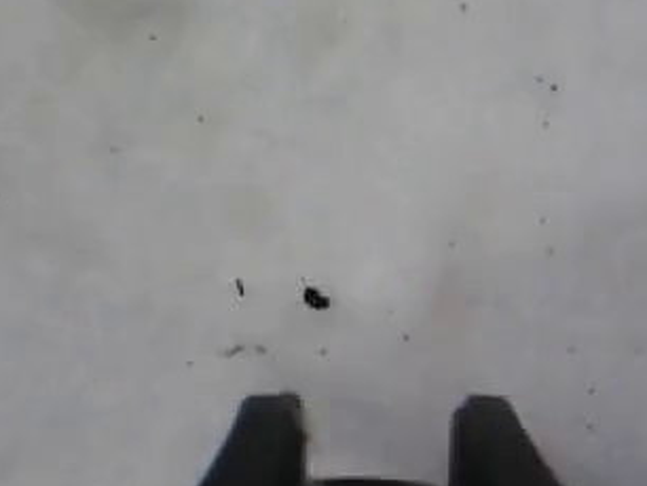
distance camera to pixel (470, 66):
16.4 cm.
estimated 3D distance, pixel (286, 254) to pixel (580, 472):
5.8 cm.
depth reading for pixel (286, 254):
16.8 cm.
range to pixel (580, 472):
16.3 cm.
